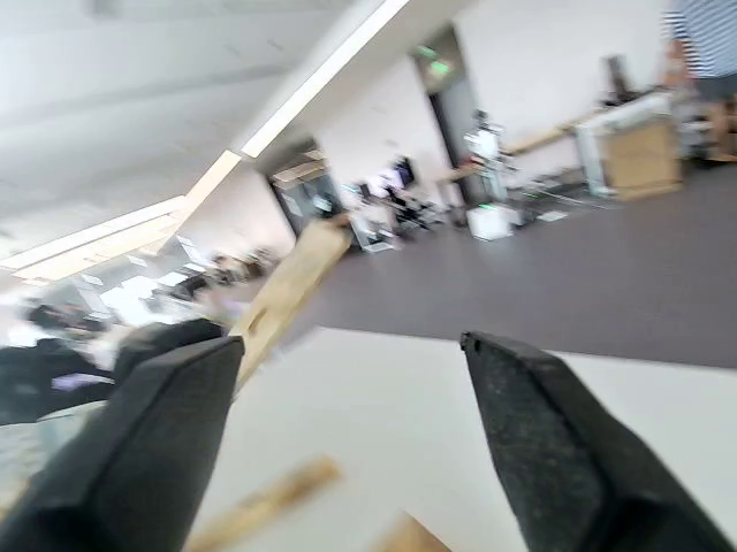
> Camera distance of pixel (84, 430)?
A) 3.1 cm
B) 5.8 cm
B)
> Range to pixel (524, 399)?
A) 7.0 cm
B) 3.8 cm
A)
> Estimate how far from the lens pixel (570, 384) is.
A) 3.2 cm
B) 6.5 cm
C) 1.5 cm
B)
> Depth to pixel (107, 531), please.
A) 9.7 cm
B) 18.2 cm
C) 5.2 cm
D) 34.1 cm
C)
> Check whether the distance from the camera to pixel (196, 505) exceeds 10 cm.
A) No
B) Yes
A)
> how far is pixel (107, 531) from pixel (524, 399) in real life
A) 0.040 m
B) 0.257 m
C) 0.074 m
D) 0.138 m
C)
